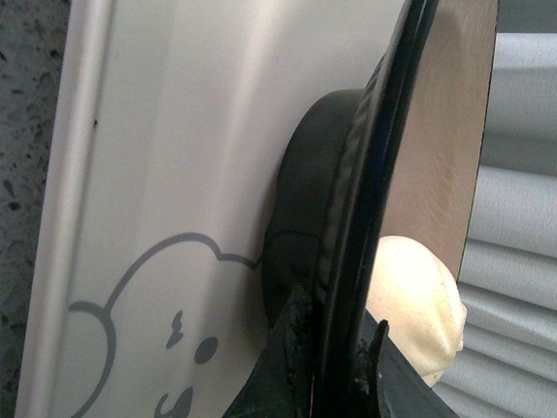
What's the camera depth reading for the cream bun at (412,302)? Round it. -> 14 centimetres
The tray at (191,117) — depth? Round it. -> 9 centimetres
How far from the camera would you say the surface at (444,146) is? Round it. -> 20 centimetres
